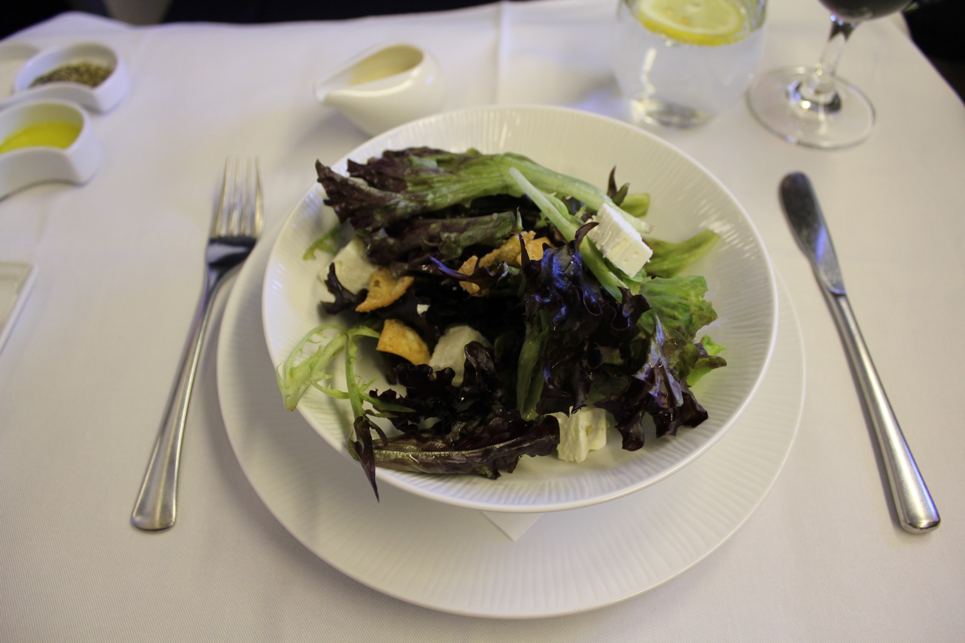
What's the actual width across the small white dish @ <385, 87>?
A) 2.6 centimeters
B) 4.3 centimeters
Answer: B
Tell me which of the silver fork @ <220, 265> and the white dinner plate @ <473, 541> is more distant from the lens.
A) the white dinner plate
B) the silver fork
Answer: B
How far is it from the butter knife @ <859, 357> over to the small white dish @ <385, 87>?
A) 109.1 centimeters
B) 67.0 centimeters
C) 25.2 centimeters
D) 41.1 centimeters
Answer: C
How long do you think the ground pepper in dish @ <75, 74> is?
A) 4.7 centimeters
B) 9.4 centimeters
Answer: A
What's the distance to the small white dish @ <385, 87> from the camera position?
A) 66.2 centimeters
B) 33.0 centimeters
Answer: B
